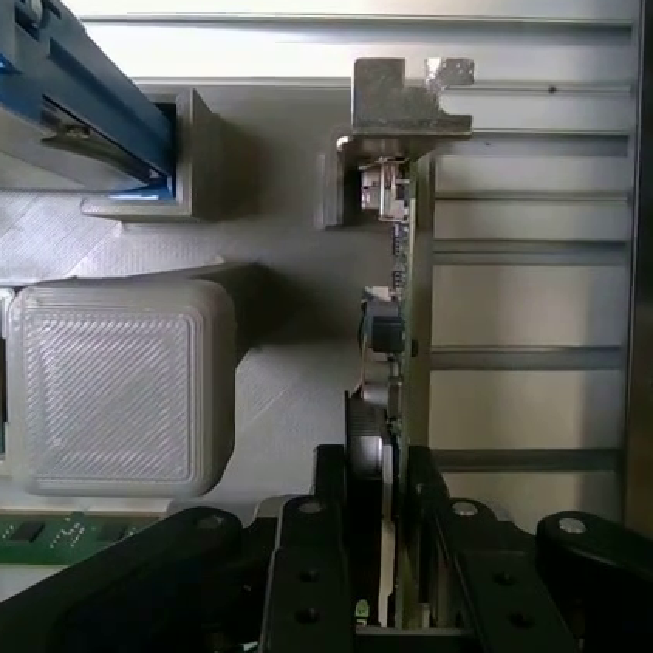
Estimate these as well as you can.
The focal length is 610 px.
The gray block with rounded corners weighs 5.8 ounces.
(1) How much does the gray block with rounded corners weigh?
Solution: 5.8 ounces
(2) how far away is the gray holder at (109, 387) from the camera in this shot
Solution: 8 centimeters
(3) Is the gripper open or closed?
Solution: Closed on an object
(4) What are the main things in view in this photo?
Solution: Black gripper, circuit card with metal bracket, gray rounded block, blue object in gray holder, green circuit board
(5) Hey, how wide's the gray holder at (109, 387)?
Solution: 3 centimeters
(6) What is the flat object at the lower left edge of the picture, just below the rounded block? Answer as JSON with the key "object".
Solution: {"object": "green circuit board"}
